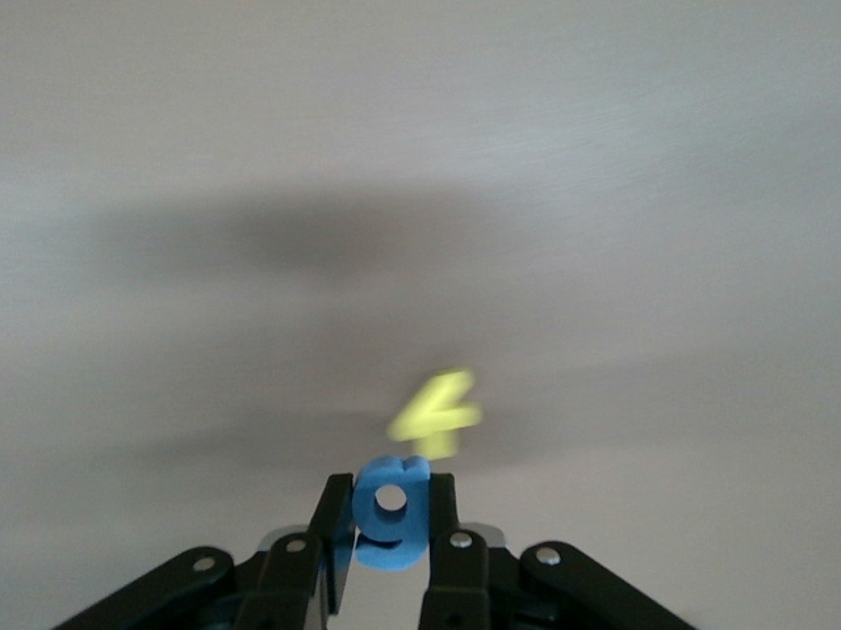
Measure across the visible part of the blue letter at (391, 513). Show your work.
True span ≈ 3.3 cm
Endpoints: (391, 457), (391, 570)
Apparent span = 570 − 457 = 113 px
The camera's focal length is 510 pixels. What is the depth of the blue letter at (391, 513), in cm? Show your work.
Depth = focal length × true span / apparent span = 510 × 3.3 / 113 = 14.9 cm
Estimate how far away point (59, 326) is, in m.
0.198
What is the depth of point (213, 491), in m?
0.214
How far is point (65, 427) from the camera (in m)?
0.208
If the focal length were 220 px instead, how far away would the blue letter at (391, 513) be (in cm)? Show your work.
Depth = focal length × true span / apparent span = 220 × 3.3 / 113 = 6.4 cm
